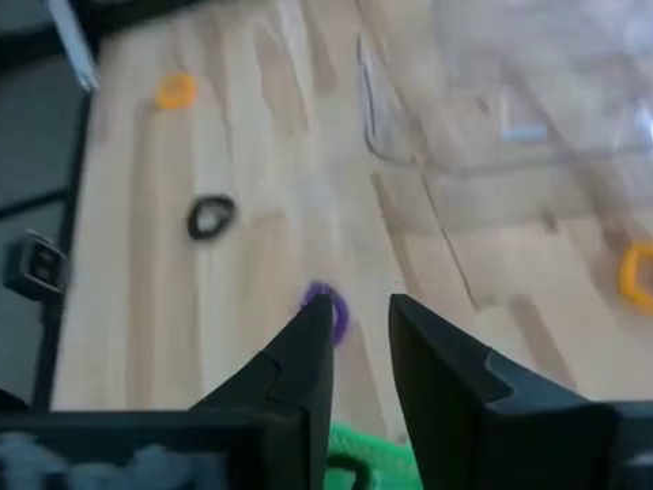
From the camera's point of view, is the spot at (516, 275) or the spot at (344, 128) farther away?

spot at (344, 128)

From the camera's point of view, is the spot at (236, 150) or the spot at (448, 282) farther away?

spot at (236, 150)

So how far away from us is the spot at (108, 323) in this picture? (Unit: centimetres) Leave out the unit.

40.4

From where this photo was taken, how far away is the spot at (528, 75)? (Unit: centimetres) Leave out the unit.

43.9

i need the depth for the spot at (177, 298)
(Unit: centimetres) Leave out the unit.

40.1

Determine the distance from the spot at (448, 282) to the spot at (108, 323). (Unit: centimetres) Leave out the unit.

30.5

Find the distance between the spot at (528, 75) and the spot at (516, 275). (Unit: centimetres) Leave out the unit.

22.5

